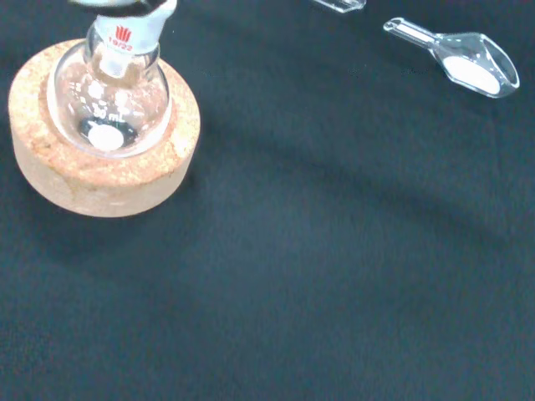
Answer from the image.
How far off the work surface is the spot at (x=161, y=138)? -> 3.2 centimetres.
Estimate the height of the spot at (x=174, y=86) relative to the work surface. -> 3.1 centimetres.
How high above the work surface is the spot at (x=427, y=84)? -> 0.0 centimetres.
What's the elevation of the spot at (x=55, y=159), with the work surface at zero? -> 3.0 centimetres.
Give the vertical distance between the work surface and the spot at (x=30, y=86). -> 3.0 centimetres.
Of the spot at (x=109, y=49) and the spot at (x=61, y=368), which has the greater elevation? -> The spot at (x=109, y=49).
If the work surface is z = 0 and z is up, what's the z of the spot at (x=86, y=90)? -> 4.5 centimetres.
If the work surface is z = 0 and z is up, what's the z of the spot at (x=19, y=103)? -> 2.9 centimetres.
